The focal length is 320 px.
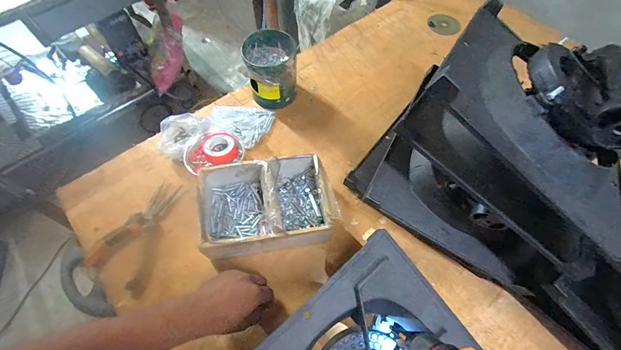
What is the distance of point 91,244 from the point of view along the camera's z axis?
0.560 metres

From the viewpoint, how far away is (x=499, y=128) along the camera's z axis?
351 millimetres

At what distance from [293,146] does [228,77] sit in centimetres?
130.1

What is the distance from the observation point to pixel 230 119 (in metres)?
0.673

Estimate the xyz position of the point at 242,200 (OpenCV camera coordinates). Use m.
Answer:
(-0.129, 0.049, 0.602)

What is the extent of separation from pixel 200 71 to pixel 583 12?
183.3cm

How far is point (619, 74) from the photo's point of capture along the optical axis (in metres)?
0.346

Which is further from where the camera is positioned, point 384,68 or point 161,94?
point 161,94

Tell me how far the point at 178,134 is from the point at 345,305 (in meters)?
0.489

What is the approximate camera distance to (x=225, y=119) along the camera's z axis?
665 millimetres

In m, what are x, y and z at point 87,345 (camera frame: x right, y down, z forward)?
(-0.237, 0.181, 0.336)

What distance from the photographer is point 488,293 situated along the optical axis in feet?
1.797

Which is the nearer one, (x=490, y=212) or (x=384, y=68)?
(x=490, y=212)

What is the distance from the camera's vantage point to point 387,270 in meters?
0.414

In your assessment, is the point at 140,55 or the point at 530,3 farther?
the point at 140,55

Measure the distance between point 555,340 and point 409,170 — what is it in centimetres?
35.2

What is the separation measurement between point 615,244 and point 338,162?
42.6 cm

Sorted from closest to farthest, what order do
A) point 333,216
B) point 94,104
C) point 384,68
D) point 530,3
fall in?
point 333,216
point 384,68
point 530,3
point 94,104

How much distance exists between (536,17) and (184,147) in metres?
0.966

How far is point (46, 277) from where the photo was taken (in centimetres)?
129.7

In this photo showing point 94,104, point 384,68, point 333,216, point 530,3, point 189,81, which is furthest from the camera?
point 189,81

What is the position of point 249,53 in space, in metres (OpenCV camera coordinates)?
(-0.130, -0.260, 0.679)

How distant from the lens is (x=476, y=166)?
44.3 centimetres
